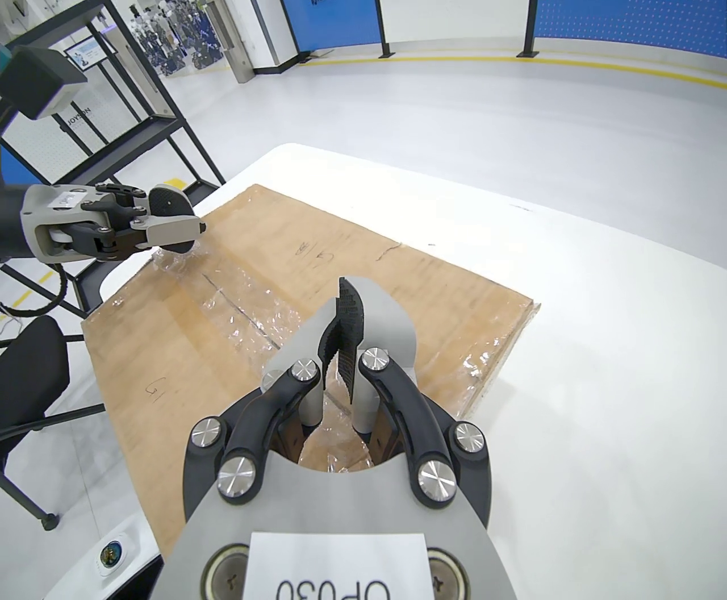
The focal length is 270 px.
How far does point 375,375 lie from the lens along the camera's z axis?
84 millimetres

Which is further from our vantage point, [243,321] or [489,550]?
[243,321]

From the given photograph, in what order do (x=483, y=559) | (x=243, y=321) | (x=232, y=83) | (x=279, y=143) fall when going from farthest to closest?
(x=232, y=83), (x=279, y=143), (x=243, y=321), (x=483, y=559)

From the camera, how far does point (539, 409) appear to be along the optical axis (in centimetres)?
25.4

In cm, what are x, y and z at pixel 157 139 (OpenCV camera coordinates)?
(-65.3, -56.7, 94.0)

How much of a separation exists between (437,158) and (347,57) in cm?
244.4

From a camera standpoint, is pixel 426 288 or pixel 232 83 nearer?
pixel 426 288

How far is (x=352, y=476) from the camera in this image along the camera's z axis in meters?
0.061

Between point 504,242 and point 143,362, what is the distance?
43.7 centimetres

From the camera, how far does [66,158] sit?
264.0 centimetres

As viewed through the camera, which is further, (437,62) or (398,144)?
(437,62)

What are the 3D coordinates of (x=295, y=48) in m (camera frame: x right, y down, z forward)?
(-0.578, -3.147, 3.226)

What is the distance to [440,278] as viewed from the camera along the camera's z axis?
0.591 feet

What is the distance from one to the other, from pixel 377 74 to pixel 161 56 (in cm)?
338.3

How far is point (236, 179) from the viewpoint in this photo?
691 mm

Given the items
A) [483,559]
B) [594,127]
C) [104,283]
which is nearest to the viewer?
[483,559]

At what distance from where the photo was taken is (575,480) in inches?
8.48

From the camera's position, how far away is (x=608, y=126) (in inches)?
50.42

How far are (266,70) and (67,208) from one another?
4377 mm

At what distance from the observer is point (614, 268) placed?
307 millimetres

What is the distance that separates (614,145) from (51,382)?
8.185 ft

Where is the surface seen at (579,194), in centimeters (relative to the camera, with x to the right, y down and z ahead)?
(105.2, -46.3, 110.1)

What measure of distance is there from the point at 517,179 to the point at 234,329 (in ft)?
5.027
